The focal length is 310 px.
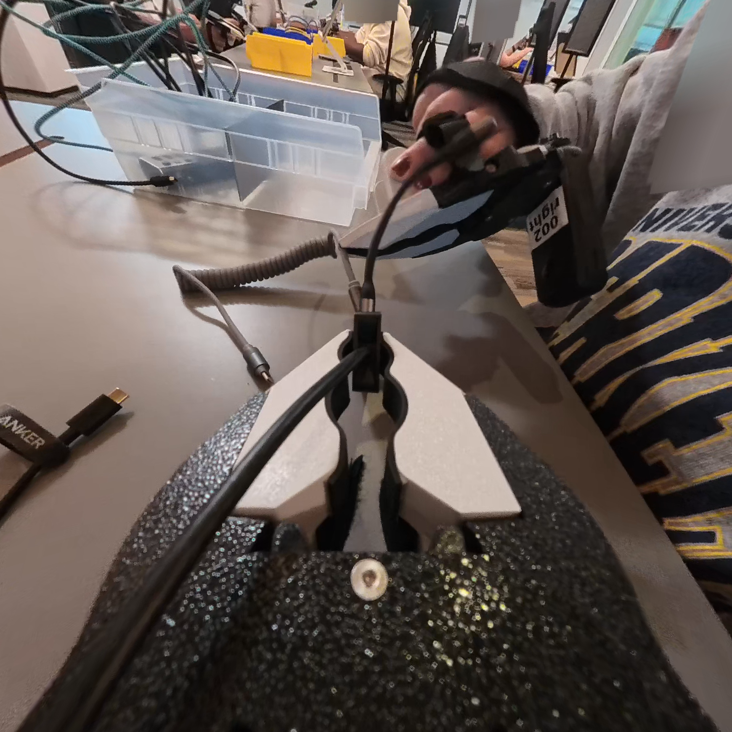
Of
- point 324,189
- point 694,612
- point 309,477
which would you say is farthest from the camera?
point 324,189

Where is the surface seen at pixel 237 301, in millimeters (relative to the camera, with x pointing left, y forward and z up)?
(109, 259, 54)

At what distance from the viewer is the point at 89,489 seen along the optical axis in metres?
0.15

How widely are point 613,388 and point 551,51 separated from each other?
14.171 ft

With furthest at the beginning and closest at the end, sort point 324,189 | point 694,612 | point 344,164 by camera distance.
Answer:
point 324,189, point 344,164, point 694,612

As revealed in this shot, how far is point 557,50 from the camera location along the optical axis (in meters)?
2.72

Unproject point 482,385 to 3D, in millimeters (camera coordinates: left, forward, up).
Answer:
(-89, 233, -15)

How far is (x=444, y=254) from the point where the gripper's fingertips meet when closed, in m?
0.26

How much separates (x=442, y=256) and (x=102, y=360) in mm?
331

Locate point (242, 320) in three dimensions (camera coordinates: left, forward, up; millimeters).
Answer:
(98, 244, 36)

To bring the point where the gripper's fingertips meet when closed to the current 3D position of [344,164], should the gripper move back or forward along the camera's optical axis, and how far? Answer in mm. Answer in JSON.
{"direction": "forward", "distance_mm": 170}

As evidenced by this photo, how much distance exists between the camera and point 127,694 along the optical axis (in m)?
0.04

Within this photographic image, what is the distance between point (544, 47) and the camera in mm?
1907

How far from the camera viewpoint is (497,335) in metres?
0.28

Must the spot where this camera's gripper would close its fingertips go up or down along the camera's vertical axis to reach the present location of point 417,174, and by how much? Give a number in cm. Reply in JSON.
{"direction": "up", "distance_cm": 10.2}

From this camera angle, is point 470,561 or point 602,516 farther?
point 602,516

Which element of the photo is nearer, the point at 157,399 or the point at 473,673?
the point at 473,673

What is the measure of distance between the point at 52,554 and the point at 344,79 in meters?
2.08

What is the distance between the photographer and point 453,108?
0.20 m

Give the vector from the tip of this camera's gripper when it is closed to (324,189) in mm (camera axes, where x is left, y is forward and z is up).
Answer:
(47, 193, 183)

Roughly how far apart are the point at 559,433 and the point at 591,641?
0.20 metres

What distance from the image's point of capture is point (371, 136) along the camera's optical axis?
45.6cm

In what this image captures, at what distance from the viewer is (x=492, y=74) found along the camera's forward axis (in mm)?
197

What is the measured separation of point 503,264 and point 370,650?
2154 millimetres

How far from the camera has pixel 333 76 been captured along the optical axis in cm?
155.1

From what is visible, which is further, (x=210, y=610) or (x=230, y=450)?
(x=230, y=450)

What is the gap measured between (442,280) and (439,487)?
290 millimetres
